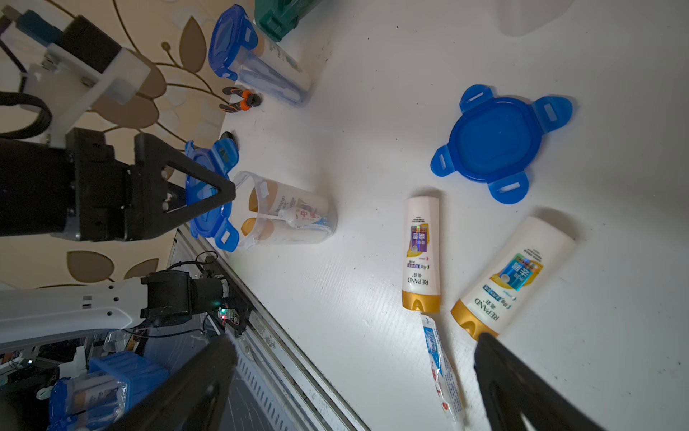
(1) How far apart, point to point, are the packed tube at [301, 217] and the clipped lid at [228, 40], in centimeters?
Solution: 24.9 cm
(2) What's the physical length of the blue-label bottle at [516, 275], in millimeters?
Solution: 116 mm
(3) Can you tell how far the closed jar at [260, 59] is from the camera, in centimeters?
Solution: 35.5 cm
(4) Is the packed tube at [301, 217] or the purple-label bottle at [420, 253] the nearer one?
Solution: the purple-label bottle
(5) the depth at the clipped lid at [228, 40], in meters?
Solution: 0.329 m
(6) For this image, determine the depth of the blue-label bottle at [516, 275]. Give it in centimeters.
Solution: 21.1 cm
